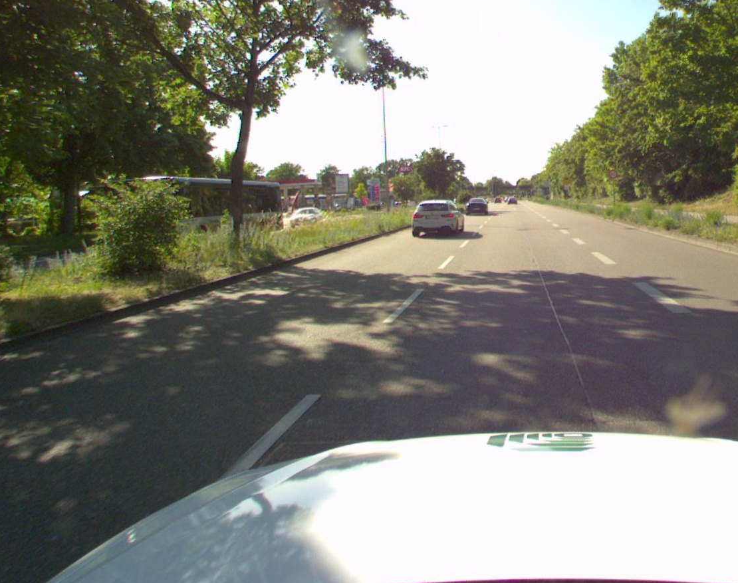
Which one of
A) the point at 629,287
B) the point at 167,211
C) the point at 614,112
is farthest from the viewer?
the point at 614,112

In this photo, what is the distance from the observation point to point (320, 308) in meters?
9.72

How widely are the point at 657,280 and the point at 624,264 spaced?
2.57 m

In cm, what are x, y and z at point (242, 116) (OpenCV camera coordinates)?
(-334, -485, 1880)

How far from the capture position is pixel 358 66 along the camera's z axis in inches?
782

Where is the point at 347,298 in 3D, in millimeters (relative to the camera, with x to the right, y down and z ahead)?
(-230, 88, 10501)

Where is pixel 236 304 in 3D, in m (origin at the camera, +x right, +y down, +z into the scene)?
(-1.83, 0.14, 10.63)

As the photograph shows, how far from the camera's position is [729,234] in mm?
15882

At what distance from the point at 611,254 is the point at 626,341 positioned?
9.76 meters

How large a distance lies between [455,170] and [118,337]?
210 ft

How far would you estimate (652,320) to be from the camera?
7318mm

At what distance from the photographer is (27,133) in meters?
10.6

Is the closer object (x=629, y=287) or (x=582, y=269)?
(x=629, y=287)

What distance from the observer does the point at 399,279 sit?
12.6m

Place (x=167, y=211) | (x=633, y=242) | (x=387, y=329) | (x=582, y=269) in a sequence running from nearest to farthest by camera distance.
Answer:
(x=387, y=329) < (x=582, y=269) < (x=167, y=211) < (x=633, y=242)

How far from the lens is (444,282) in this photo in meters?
11.7

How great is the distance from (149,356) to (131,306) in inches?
126

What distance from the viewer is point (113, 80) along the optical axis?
9507 millimetres

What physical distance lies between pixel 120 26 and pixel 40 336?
12.0 feet

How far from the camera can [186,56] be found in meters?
17.5

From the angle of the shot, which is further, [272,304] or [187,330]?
[272,304]

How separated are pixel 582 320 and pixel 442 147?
6075cm
